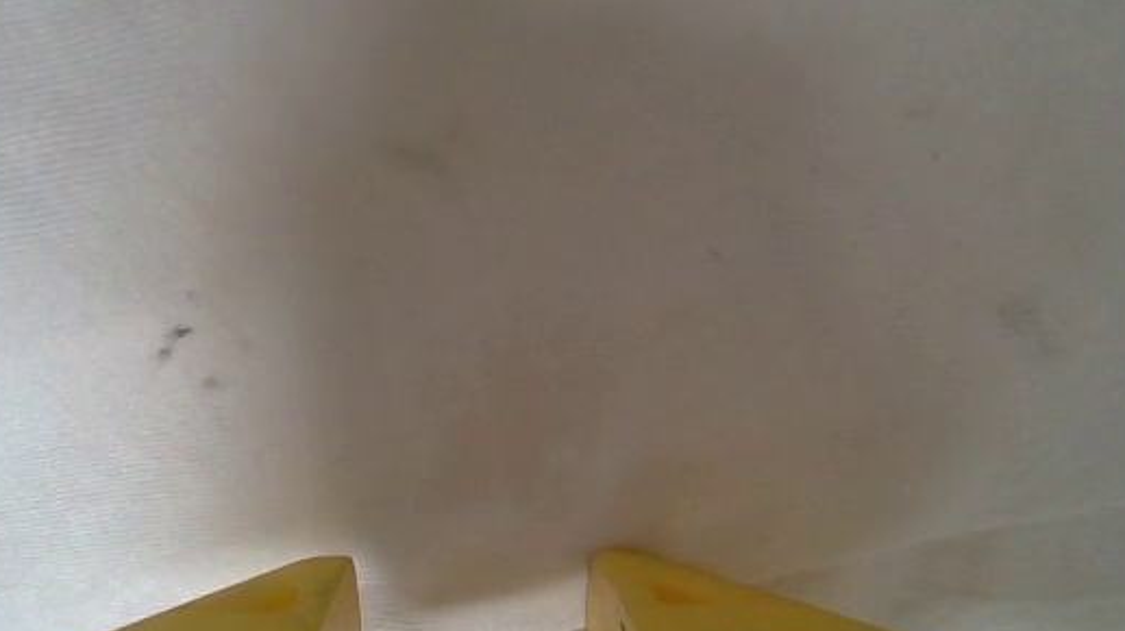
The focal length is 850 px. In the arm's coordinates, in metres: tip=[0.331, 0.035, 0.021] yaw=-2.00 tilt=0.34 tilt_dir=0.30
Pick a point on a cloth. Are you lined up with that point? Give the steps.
Cloth: pixel (464, 170)
Spot straight below the gripper: (492, 544)
Error right in the image: about -0.002 m
Error up in the image: about 0.045 m
Image right, in the arm's axes = (cos(yaw), sin(yaw)) = (cos(-2.00), sin(-2.00)) = (-0.416, -0.909)
Image up, in the arm's axes = (-sin(yaw), cos(yaw)) = (0.909, -0.416)
Move = error right * image right + error up * image up = -0.002 * (-0.416, -0.909) + 0.045 * (0.909, -0.416) = (0.042, -0.017) m
Target = tip + move = (0.331, 0.035) + (0.042, -0.017) = (0.373, 0.018) m
Length of the move = sqrt(0.042^2 + (-0.017)^2) = 0.045 m
Lined up (within 0.02 m)? 0.045 >= 0.02, so no
